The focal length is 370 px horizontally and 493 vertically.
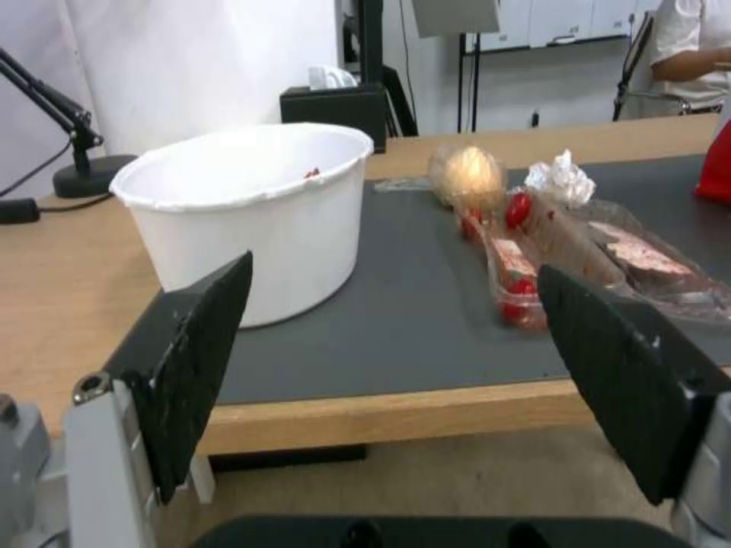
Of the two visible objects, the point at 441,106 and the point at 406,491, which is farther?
the point at 441,106

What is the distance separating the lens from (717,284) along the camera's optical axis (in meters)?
0.277

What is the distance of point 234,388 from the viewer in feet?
0.932

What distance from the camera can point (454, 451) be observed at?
1.218 meters

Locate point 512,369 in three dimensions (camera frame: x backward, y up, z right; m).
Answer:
(-0.280, -0.053, 0.112)

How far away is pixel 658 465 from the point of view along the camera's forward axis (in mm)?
80

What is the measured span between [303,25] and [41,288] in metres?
0.597

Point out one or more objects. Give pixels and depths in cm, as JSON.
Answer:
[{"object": "white bowl", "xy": [251, 213], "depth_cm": 27.4}, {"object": "crumpled tissue", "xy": [563, 176], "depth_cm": 45.0}]

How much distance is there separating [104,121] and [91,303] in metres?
0.616

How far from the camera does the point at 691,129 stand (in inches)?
28.74

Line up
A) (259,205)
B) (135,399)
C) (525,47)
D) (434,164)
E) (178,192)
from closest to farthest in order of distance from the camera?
(135,399) → (259,205) → (178,192) → (434,164) → (525,47)

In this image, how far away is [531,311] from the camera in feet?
0.951

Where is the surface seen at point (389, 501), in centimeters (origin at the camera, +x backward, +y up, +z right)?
(-111.1, -50.9, 7.5)

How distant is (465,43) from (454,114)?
0.433 metres

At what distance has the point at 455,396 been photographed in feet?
0.885

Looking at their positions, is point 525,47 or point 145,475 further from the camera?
point 525,47

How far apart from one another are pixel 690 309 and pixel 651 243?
0.097m

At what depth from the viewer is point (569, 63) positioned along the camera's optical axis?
9.499ft
